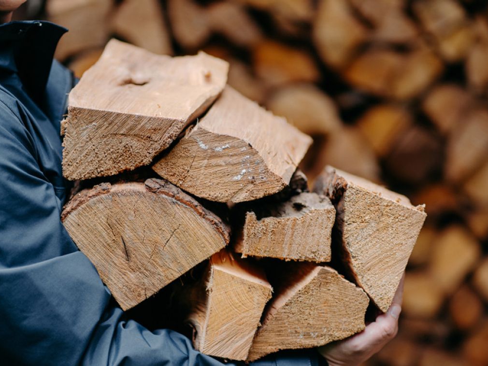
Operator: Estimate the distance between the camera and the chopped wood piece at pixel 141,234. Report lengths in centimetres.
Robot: 55.5 cm
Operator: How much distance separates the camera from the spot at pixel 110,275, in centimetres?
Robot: 56.4 cm
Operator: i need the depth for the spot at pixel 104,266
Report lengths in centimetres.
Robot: 56.3 cm
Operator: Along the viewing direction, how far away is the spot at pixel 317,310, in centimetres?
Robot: 60.2 cm
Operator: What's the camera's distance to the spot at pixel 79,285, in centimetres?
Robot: 53.0 cm
